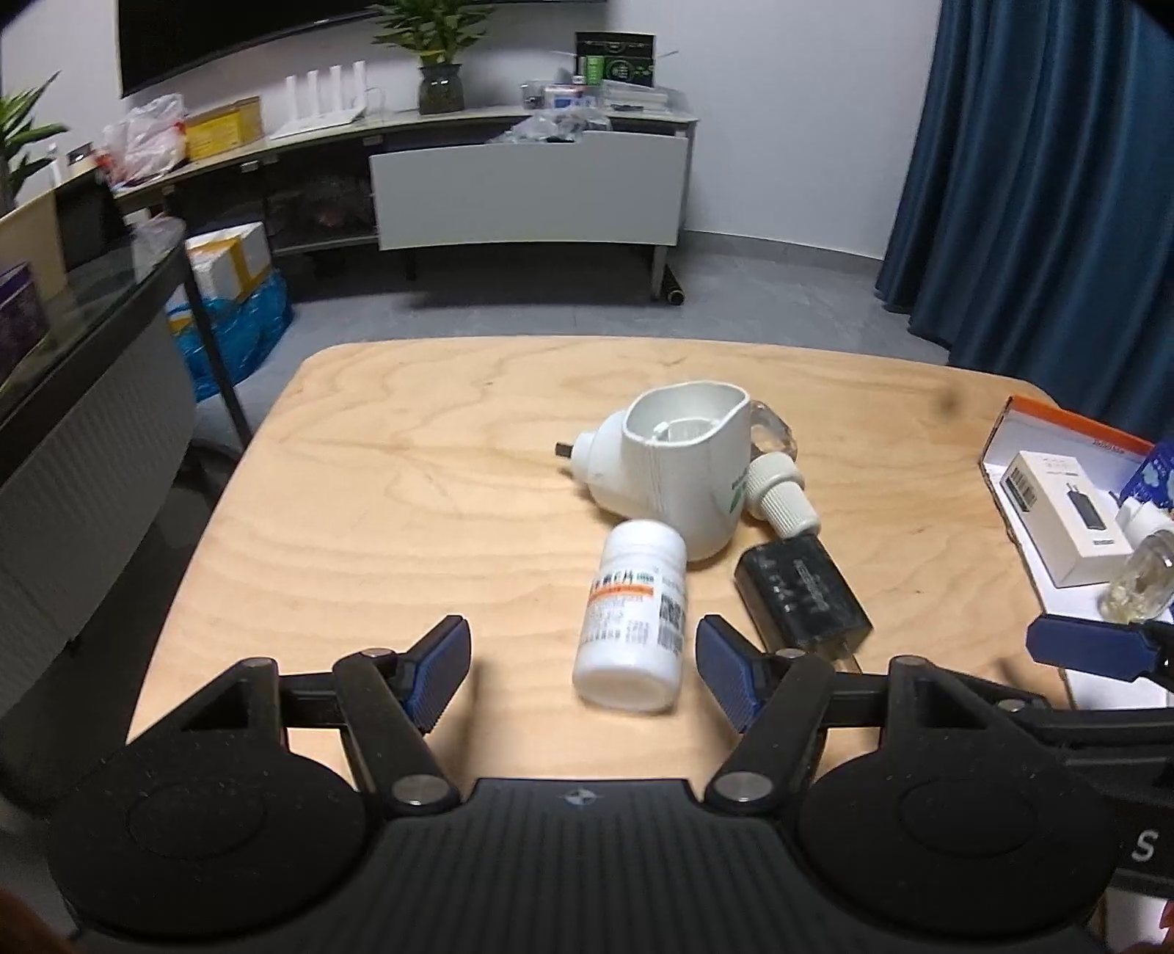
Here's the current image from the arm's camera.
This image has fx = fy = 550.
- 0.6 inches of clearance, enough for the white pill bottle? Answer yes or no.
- No.
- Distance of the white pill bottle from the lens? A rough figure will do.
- Around 6 inches.
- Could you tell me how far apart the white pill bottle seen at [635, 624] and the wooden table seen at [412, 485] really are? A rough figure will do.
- Close to 5 inches.
